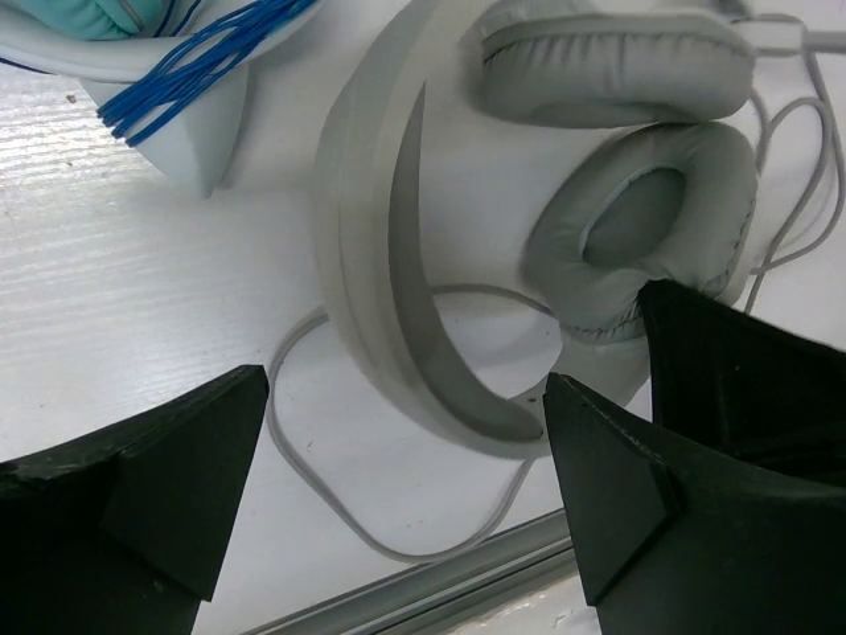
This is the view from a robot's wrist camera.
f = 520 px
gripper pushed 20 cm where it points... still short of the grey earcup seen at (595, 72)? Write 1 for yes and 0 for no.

0

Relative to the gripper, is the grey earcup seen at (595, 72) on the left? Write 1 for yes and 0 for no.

0

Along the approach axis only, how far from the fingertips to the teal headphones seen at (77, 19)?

approximately 6.6 cm

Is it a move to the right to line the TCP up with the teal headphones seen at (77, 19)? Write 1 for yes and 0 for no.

0

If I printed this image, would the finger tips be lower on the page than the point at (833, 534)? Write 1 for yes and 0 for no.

0

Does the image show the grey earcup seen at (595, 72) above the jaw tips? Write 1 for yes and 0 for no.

1

